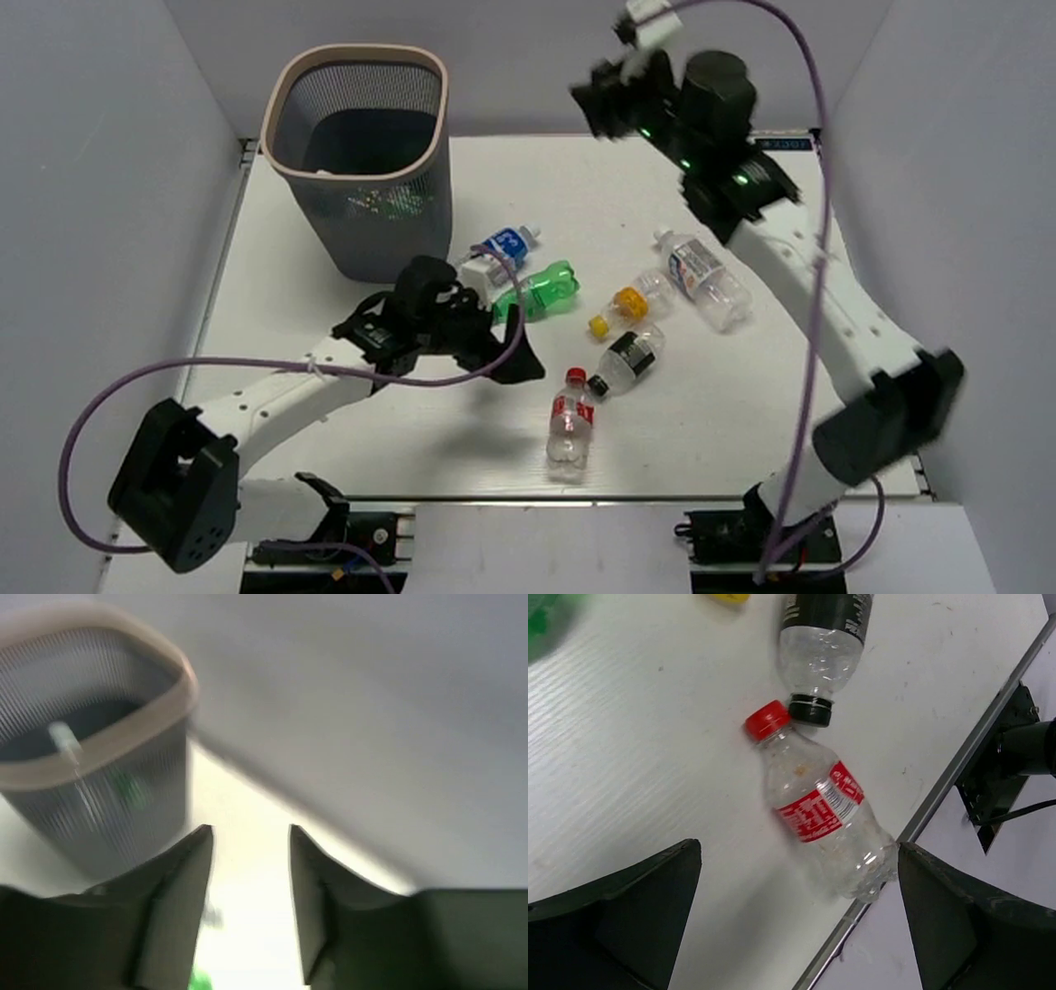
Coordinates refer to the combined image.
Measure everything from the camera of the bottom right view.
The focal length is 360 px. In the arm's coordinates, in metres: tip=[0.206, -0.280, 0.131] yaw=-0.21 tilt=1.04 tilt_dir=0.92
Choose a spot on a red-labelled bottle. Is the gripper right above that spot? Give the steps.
Red-labelled bottle: at (823, 809)
Spot straight below the gripper: (703, 833)
Gap right in the image ≈ 0.060 m
Gap up in the image ≈ 0.016 m
Image right, in the arm's axes = (cos(yaw), sin(yaw)) = (cos(-0.21), sin(-0.21)) = (0.978, -0.208)
Image up, in the arm's axes = (-sin(yaw), cos(yaw)) = (0.208, 0.978)
Move = gap right × image right + gap up × image up = 0.060 × (0.978, -0.208) + 0.016 × (0.208, 0.978) = (0.062, 0.003) m
Target = tip + move = (0.206, -0.280) + (0.062, 0.003) = (0.268, -0.277) m
Length of the move = √(0.062² + 0.003²) = 0.062 m
Lined up (within 0.02 m)? 0.062 ≥ 0.02, so no
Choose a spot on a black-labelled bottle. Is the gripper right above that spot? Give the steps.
Black-labelled bottle: at (826, 633)
Spot straight below the gripper: (703, 833)
Gap right in the image ≈ 0.058 m
Gap up in the image ≈ 0.130 m
Image right, in the arm's axes = (cos(yaw), sin(yaw)) = (cos(-0.21), sin(-0.21)) = (0.978, -0.208)
Image up, in the arm's axes = (-sin(yaw), cos(yaw)) = (0.208, 0.978)
Move = gap right × image right + gap up × image up = 0.058 × (0.978, -0.208) + 0.130 × (0.208, 0.978) = (0.084, 0.115) m
Target = tip + move = (0.206, -0.280) + (0.084, 0.115) = (0.290, -0.165) m
Length of the move = √(0.084² + 0.115²) = 0.142 m
Lined up (within 0.02 m)? 0.142 ≥ 0.02, so no
